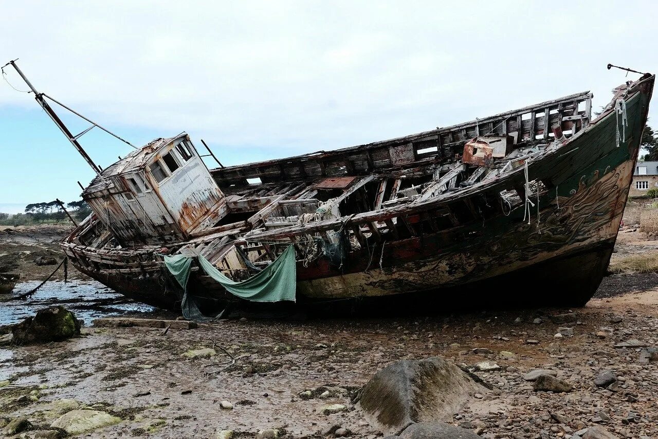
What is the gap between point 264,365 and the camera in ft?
24.6

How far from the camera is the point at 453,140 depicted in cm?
1274

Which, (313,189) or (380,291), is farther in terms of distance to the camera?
(313,189)

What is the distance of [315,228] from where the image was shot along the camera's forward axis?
9258 mm

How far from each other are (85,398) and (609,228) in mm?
8489

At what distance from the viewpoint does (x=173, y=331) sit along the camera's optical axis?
10.7m

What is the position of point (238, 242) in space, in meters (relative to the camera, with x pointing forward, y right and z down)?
(10.98, -2.03, 0.52)

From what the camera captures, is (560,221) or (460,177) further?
(460,177)

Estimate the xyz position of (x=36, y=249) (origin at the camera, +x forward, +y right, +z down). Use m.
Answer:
(31.38, -18.82, 1.92)

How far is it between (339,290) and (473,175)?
3.79 m

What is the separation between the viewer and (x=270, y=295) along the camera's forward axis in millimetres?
10242

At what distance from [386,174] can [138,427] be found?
9.59 metres

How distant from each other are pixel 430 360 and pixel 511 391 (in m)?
0.94

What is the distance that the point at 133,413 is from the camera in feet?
18.7

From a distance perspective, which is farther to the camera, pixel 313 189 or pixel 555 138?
pixel 313 189

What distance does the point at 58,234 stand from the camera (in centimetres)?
3922

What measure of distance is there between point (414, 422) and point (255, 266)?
701 cm

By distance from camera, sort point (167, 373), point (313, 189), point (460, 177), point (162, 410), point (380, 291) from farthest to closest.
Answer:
1. point (313, 189)
2. point (460, 177)
3. point (380, 291)
4. point (167, 373)
5. point (162, 410)

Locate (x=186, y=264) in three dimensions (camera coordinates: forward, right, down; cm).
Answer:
(1170, -342, 107)

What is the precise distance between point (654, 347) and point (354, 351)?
417cm

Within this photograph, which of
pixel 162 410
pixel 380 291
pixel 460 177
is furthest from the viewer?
pixel 460 177

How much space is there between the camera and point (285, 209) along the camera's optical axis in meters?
13.0

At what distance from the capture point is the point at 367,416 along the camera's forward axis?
4996 mm
